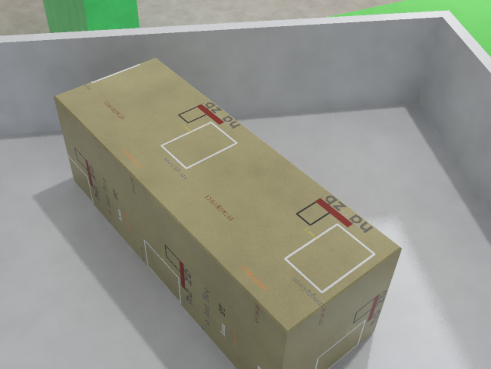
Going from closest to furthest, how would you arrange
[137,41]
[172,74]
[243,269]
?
1. [243,269]
2. [172,74]
3. [137,41]

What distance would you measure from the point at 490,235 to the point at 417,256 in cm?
5.2

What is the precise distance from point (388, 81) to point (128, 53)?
7.56 inches

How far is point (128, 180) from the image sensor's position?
28.6cm

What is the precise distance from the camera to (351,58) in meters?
0.410

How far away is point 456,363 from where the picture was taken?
287 millimetres

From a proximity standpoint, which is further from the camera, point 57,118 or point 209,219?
point 57,118

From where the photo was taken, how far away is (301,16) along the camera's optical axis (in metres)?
2.424

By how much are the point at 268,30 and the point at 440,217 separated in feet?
0.544

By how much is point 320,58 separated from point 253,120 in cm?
6.6

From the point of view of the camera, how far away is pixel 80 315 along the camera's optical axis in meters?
0.301

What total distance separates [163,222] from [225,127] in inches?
2.60

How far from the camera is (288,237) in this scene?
25.3cm

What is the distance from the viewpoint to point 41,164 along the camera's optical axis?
38.5 cm

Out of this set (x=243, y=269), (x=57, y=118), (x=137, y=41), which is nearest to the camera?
(x=243, y=269)

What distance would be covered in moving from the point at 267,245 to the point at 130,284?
0.103 metres

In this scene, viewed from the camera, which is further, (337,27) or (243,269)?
(337,27)

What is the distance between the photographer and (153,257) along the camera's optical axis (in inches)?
12.17

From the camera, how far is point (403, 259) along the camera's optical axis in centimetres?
33.4

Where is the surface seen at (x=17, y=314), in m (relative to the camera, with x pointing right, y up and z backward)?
(-0.119, -0.068, -0.300)

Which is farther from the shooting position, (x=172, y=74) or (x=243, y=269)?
(x=172, y=74)

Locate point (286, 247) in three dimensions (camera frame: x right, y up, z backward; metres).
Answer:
(0.018, -0.027, -0.249)

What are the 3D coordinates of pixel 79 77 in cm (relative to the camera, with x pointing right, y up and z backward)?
(-11.1, 7.2, -38.4)
